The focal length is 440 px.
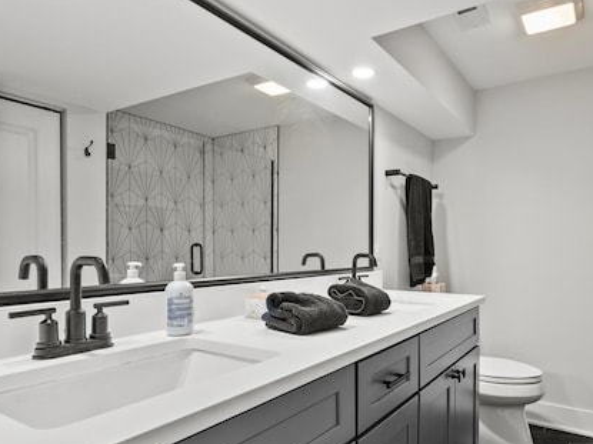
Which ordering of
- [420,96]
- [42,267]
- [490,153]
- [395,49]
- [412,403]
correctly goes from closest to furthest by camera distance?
[42,267] → [412,403] → [395,49] → [420,96] → [490,153]

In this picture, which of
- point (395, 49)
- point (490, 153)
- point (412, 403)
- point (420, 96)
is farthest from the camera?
point (490, 153)

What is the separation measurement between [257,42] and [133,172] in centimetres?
68

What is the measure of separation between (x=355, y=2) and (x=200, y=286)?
3.53ft

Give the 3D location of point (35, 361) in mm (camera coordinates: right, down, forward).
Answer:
(-545, 300, 1000)

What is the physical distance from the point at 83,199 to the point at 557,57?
259 cm

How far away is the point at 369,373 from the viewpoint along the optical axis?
3.65 ft

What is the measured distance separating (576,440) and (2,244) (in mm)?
2926

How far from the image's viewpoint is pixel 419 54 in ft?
7.05

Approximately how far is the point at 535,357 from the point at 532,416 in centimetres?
38

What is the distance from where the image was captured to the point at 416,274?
265 cm

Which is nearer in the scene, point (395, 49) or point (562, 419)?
point (395, 49)

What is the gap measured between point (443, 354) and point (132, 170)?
48.6 inches

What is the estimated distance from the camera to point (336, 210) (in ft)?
7.09

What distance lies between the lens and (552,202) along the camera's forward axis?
2.64 meters

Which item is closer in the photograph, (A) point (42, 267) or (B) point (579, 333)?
(A) point (42, 267)

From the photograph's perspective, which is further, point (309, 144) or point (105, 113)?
point (309, 144)

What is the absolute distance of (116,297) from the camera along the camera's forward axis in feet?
4.12

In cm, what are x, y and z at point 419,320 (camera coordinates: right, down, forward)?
(41, 33, 139)

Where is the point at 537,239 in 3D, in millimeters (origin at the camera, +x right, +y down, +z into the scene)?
(1600, 112, 2687)

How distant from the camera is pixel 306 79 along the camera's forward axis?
1.97m

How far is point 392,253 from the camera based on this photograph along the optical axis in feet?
8.53

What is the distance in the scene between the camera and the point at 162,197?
54.6 inches
